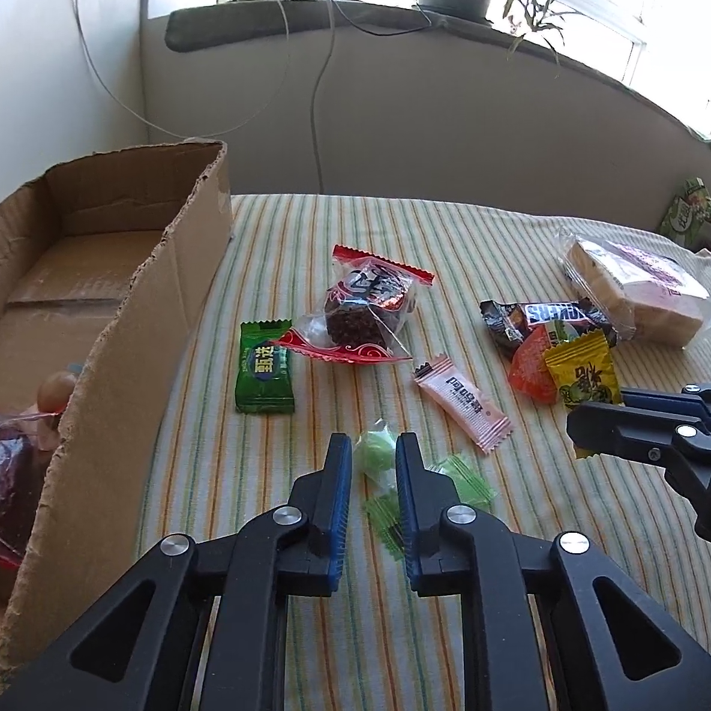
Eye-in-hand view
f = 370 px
Would the horizontal pixel coordinate of the centre be smaller than that of the cardboard box at (159, 287)? Answer in JSON.
=> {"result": "no"}
If this image were mirrored top-to-bottom, would the dark green packet at (265, 368) then be to the right or left of the pink sachet at (462, 404)? Answer in JSON.
=> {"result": "left"}
